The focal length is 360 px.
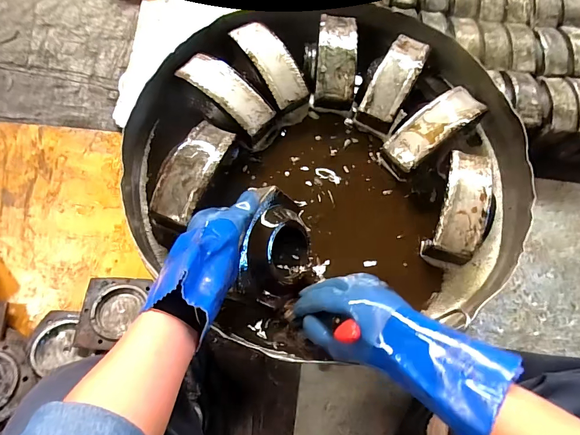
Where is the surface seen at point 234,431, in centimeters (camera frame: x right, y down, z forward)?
(-11.5, 44.8, 74.8)

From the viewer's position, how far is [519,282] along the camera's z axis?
2.832ft

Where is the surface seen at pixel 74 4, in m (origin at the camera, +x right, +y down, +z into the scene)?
(-0.717, -0.710, 1.194)

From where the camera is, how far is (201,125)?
540 mm

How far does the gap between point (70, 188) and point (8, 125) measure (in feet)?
1.004

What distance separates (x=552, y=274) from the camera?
87.1 cm

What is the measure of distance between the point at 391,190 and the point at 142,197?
1.290 feet

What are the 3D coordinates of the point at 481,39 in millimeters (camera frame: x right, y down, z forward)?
(489, -455, 915)

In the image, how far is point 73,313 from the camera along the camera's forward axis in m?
0.822

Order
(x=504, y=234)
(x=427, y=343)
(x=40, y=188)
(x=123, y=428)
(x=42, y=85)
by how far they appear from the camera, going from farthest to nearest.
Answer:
(x=42, y=85)
(x=40, y=188)
(x=504, y=234)
(x=427, y=343)
(x=123, y=428)

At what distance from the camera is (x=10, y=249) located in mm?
967

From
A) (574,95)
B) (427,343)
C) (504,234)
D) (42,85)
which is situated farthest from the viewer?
(42,85)

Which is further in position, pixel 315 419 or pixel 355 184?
pixel 315 419

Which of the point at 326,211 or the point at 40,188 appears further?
the point at 40,188

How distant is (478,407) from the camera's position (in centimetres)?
30.3

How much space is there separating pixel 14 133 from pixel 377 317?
1.164 meters

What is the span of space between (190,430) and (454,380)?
282 mm

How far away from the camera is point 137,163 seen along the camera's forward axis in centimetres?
55.8

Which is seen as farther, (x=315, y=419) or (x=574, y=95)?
(x=574, y=95)

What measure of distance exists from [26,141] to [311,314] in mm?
1031

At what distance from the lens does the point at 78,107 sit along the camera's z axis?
1.063 m

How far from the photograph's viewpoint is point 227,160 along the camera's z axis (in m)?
0.575

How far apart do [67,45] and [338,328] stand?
4.140ft
